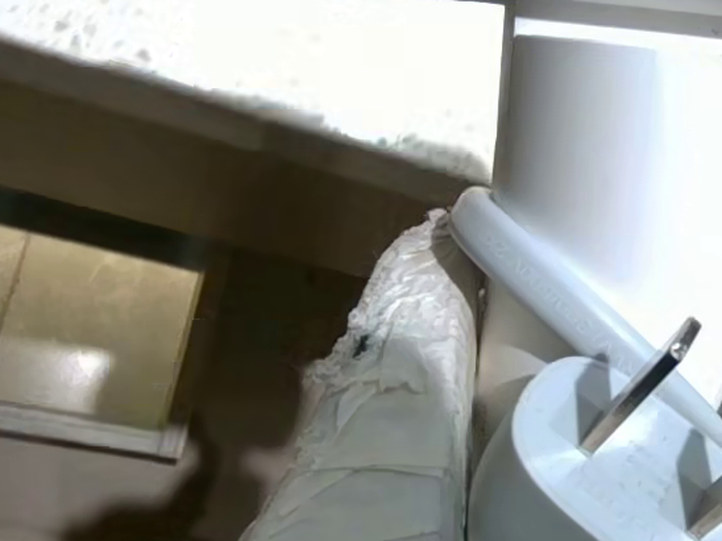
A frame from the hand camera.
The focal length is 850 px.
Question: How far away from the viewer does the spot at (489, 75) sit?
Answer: It's 12.4 inches away.

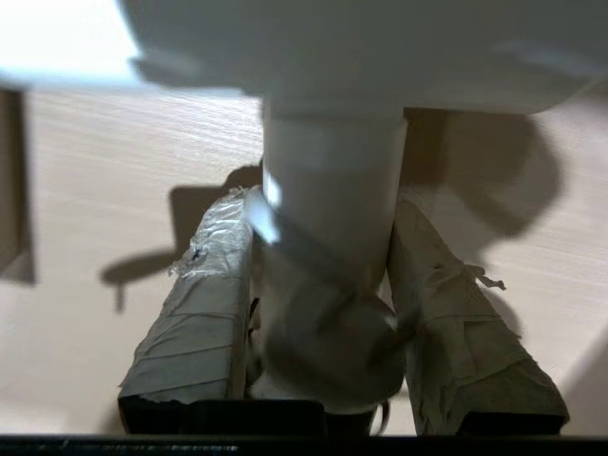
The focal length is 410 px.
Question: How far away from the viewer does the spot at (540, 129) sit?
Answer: It's 5.7 inches away.

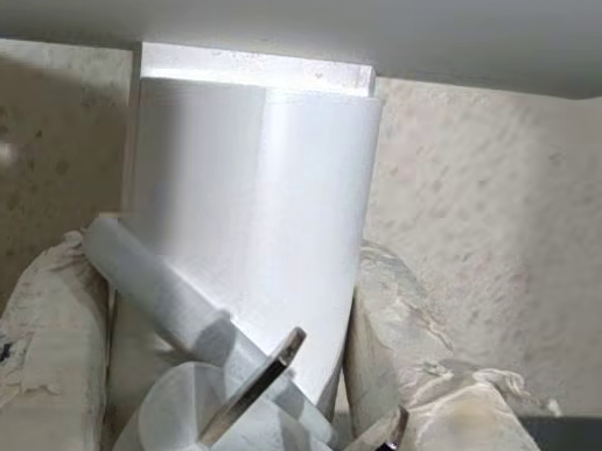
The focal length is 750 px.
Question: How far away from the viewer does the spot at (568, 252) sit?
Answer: It's 14.0 inches away.

